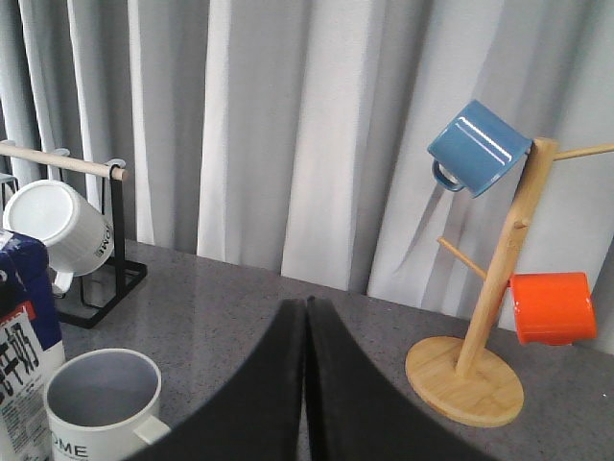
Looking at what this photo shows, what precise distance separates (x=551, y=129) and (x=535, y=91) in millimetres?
48

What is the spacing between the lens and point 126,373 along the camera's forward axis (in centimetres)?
39.9

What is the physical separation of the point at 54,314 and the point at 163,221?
377 millimetres

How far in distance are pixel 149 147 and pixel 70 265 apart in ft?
0.720

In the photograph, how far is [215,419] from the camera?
0.214 feet

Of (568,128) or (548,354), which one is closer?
(568,128)

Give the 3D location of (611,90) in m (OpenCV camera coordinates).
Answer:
(0.332, -0.138, 0.513)

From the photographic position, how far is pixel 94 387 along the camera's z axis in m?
0.395

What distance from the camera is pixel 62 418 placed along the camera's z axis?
366mm

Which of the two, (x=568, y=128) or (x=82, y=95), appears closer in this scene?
(x=568, y=128)

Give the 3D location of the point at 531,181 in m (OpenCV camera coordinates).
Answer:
(0.209, -0.034, 0.438)

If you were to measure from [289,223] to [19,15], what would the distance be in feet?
1.512

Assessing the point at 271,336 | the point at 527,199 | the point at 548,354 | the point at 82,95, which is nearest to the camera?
the point at 271,336

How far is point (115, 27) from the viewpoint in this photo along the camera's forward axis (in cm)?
65.6

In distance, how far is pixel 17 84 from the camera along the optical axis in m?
0.669

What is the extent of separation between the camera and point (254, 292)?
666 millimetres

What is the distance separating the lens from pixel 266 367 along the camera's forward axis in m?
0.081

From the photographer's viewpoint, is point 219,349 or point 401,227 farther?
point 401,227

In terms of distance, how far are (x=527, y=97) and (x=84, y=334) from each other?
1.919 ft

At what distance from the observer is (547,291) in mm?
464

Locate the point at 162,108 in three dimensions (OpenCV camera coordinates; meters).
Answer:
(-0.199, -0.157, 0.669)

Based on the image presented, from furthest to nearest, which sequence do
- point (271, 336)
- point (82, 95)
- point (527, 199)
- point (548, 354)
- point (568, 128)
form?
point (82, 95) → point (548, 354) → point (568, 128) → point (527, 199) → point (271, 336)

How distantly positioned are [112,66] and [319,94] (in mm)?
314
